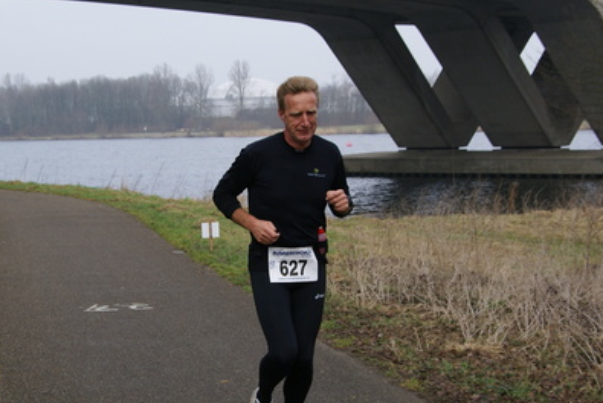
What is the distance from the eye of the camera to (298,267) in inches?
207

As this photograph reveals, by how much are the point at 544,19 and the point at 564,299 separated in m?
31.6

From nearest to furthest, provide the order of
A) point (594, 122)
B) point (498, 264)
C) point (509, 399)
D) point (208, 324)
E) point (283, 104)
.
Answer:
point (283, 104)
point (509, 399)
point (208, 324)
point (498, 264)
point (594, 122)

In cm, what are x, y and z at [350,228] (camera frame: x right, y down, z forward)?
(99, 55, 1931)

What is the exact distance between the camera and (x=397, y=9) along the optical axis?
41.9 meters

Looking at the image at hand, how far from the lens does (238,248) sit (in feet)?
48.5

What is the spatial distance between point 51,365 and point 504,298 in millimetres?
4301

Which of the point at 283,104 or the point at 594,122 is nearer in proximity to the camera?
the point at 283,104

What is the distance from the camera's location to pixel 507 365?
24.0 feet

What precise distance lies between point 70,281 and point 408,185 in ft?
102

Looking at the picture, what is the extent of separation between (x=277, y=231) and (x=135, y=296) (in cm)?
590

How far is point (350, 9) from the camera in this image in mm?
43379

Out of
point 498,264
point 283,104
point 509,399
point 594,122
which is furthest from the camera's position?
point 594,122

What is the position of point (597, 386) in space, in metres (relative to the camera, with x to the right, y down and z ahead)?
(2.00, 1.26, 6.53)

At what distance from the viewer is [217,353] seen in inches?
313

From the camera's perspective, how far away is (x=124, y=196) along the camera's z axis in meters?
26.2

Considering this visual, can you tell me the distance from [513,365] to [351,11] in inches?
1483

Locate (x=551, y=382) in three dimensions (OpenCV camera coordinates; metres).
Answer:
(1.77, 1.28, 6.81)

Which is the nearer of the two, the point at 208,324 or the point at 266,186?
the point at 266,186

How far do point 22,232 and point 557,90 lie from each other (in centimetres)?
3565

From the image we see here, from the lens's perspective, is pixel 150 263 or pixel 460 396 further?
pixel 150 263

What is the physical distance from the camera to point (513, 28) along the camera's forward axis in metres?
47.4

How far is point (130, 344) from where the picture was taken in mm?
8284
